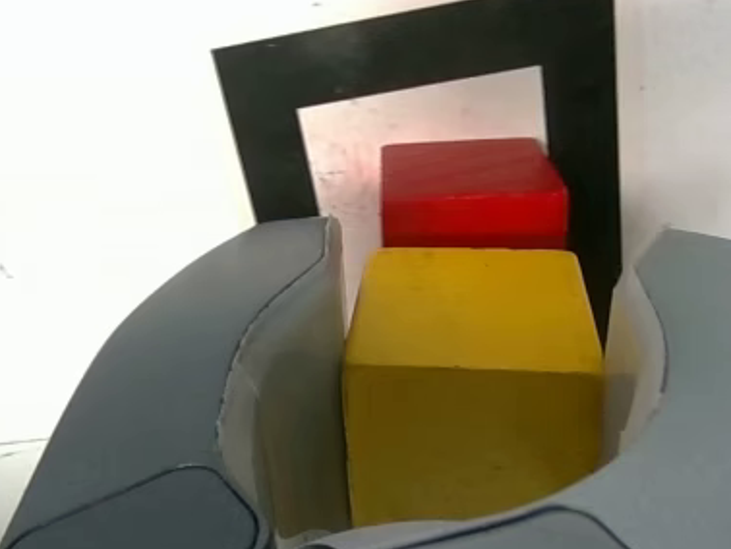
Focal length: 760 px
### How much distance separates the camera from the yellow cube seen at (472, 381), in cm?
11.6 cm

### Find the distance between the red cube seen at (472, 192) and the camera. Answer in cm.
16.2 cm

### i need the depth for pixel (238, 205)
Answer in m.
0.206 m

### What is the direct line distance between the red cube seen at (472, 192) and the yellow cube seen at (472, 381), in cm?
5.8 cm

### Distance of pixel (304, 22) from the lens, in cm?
18.4 cm

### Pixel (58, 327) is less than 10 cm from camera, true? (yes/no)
no

